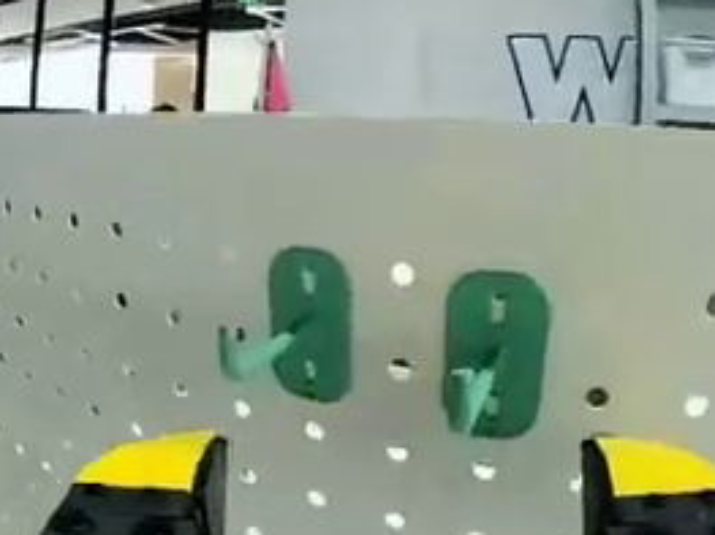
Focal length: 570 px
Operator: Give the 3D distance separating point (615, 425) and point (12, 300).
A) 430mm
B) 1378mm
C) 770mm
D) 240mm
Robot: D)
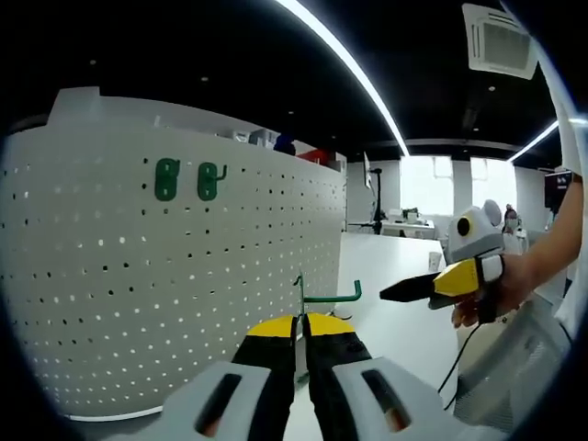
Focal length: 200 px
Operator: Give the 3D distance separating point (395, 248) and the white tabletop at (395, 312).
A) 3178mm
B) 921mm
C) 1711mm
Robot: B)
